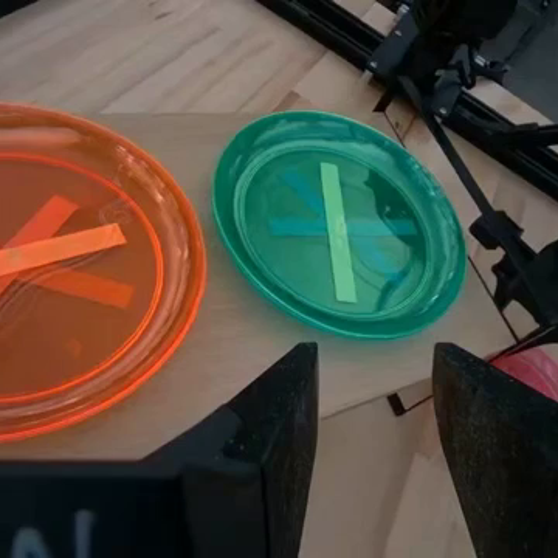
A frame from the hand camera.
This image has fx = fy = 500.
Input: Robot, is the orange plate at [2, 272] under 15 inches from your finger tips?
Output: yes
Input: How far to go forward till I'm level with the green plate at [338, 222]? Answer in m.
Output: Moving straight along its axis, the tool tip reaches the level of the green plate at [338, 222] after 0.200 meters.
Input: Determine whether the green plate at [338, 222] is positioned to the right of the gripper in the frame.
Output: no
